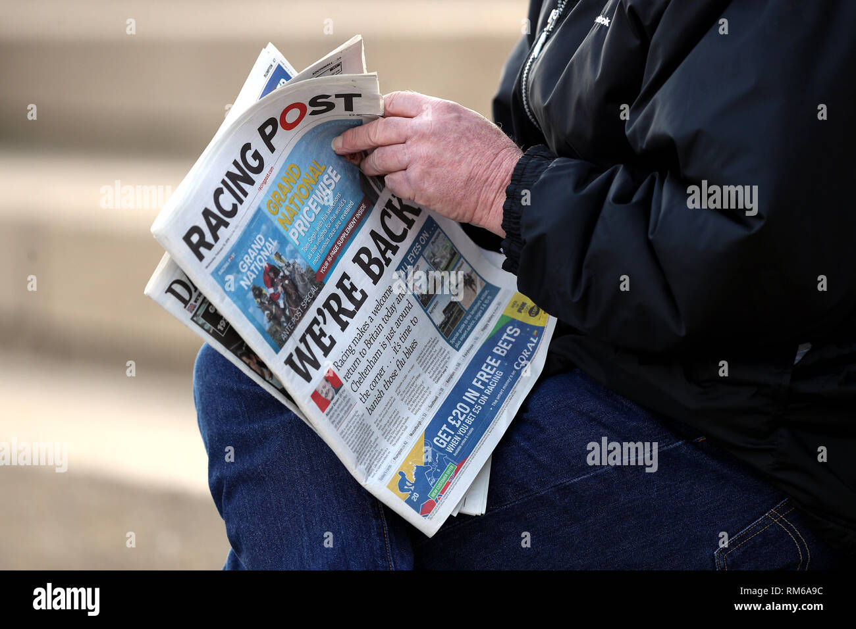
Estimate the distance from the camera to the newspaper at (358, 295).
about 994 mm
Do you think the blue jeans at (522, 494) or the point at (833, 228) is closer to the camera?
the point at (833, 228)
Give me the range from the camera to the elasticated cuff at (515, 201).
about 958 mm
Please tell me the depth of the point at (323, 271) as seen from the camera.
about 975 mm
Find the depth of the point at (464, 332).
about 1072 mm
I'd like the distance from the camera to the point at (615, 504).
about 989 mm
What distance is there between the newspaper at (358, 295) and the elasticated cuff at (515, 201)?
about 162 mm
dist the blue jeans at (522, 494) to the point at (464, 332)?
about 165 mm
